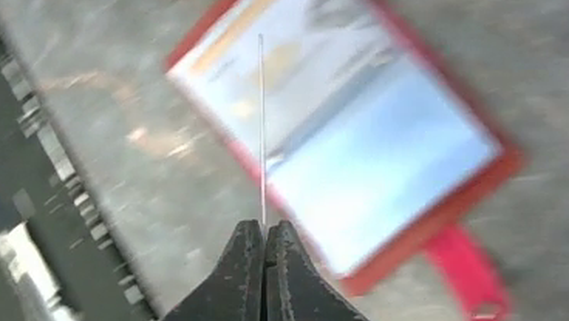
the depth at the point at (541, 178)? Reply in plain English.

From the lens, the point at (541, 178) is about 0.298 m away.

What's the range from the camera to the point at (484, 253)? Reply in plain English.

Relative to the camera, the point at (484, 253) sits at a depth of 0.308 m.

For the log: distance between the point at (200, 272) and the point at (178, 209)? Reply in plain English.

Between the point at (200, 272) and the point at (178, 209), the distance is 0.036 m.

